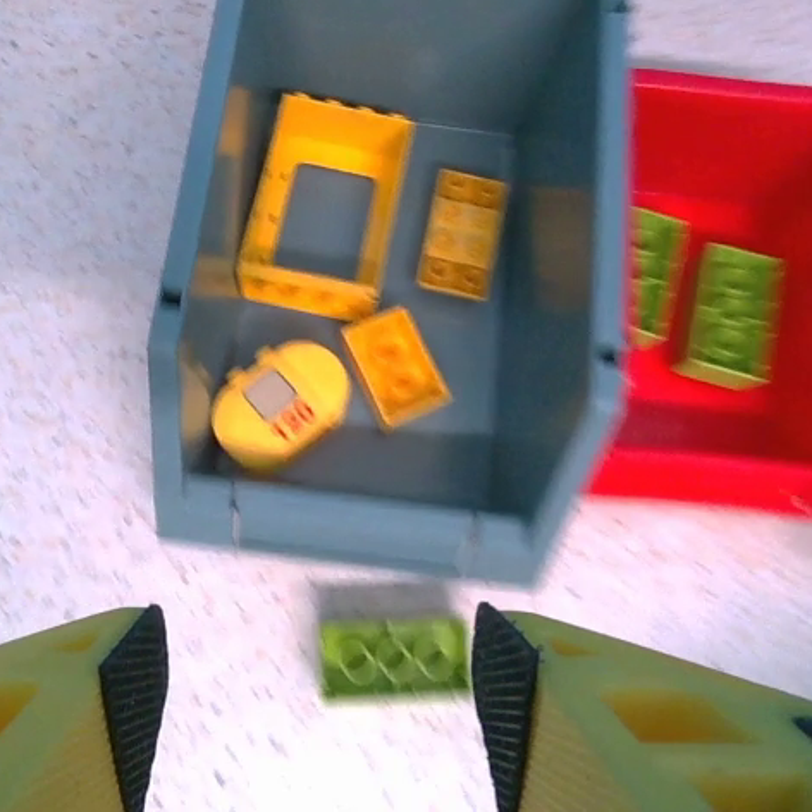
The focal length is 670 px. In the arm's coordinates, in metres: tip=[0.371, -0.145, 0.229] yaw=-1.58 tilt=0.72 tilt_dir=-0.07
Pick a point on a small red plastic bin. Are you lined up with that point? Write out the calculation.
Small red plastic bin: at (725, 473)
Spot straight below the gripper: (298, 592)
Offset right in the picture: about 0.178 m
Offset up in the picture: about 0.050 m
Picture right, in the arm's axes = (cos(yaw), sin(yaw)) = (cos(-1.58), sin(-1.58)) = (-0.009, -1.000)
Picture up, in the arm's axes = (-sin(yaw), cos(yaw)) = (1.000, -0.009)
Move = offset right * picture right + offset up * picture up = 0.178 * (-0.009, -1.000) + 0.050 * (1.000, -0.009) = (0.048, -0.178) m
New position = tip + move = (0.371, -0.145) + (0.048, -0.178) = (0.419, -0.323) m
Distance to move = sqrt(0.048^2 + (-0.178)^2) = 0.184 m
Lined up (within 0.02 m)? 0.184 >= 0.02, so no
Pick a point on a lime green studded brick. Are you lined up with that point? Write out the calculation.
Lime green studded brick: at (393, 658)
Spot straight below the gripper: (298, 592)
Offset right in the picture: about 0.040 m
Offset up in the picture: about -0.026 m
Picture right, in the arm's axes = (cos(yaw), sin(yaw)) = (cos(-1.58), sin(-1.58)) = (-0.009, -1.000)
Picture up, in the arm's axes = (-sin(yaw), cos(yaw)) = (1.000, -0.009)
Move = offset right * picture right + offset up * picture up = 0.040 * (-0.009, -1.000) + (-0.026) * (1.000, -0.009) = (-0.026, -0.040) m
New position = tip + move = (0.371, -0.145) + (-0.026, -0.040) = (0.345, -0.185) m
Distance to move = sqrt((-0.026)^2 + (-0.040)^2) = 0.048 m
Lined up (within 0.02 m)? 0.048 >= 0.02, so no
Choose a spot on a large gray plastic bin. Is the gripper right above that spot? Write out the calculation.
Large gray plastic bin: at (367, 518)
Spot straight below the gripper: (298, 592)
Offset right in the picture: about 0.026 m
Offset up in the picture: about 0.029 m
Picture right, in the arm's axes = (cos(yaw), sin(yaw)) = (cos(-1.58), sin(-1.58)) = (-0.009, -1.000)
Picture up, in the arm's axes = (-sin(yaw), cos(yaw)) = (1.000, -0.009)
Move = offset right * picture right + offset up * picture up = 0.026 * (-0.009, -1.000) + 0.029 * (1.000, -0.009) = (0.029, -0.026) m
New position = tip + move = (0.371, -0.145) + (0.029, -0.026) = (0.400, -0.171) m
Distance to move = sqrt(0.029^2 + (-0.026)^2) = 0.039 m
Lined up (within 0.02 m)? 0.039 >= 0.02, so no
